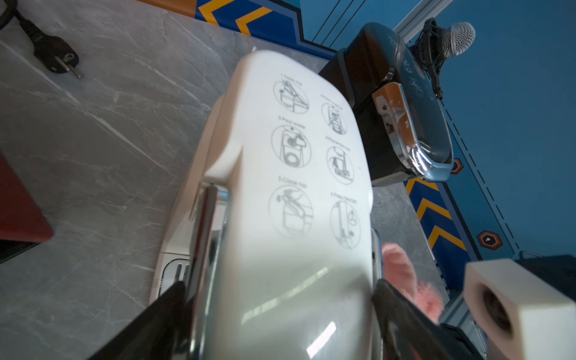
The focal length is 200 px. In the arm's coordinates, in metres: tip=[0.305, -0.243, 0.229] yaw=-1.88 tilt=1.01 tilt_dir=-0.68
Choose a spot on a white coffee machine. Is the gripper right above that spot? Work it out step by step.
White coffee machine: pixel (280, 187)
Where the gripper would land: (281, 290)
Error right in the picture ≈ -0.015 m
Error up in the picture ≈ 0.037 m
Picture right, in the arm's axes = (cos(yaw), sin(yaw)) = (cos(-1.88), sin(-1.88)) = (-0.304, -0.953)
Picture up, in the arm's axes = (-sin(yaw), cos(yaw)) = (0.953, -0.304)
Move = error right × picture right + error up × picture up = -0.015 × (-0.304, -0.953) + 0.037 × (0.953, -0.304) = (0.040, 0.003) m
Target = tip + move = (0.305, -0.243) + (0.040, 0.003) = (0.345, -0.240) m
Length of the move = √(0.040² + 0.003²) = 0.040 m
Lined up (within 0.02 m)? 0.040 ≥ 0.02, so no
